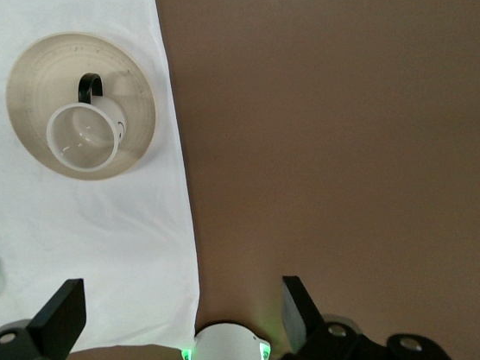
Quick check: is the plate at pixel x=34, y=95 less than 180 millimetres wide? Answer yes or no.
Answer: No.
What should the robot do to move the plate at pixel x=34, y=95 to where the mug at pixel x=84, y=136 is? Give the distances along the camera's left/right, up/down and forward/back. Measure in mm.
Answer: 67 to the right, then 62 down, then 25 forward
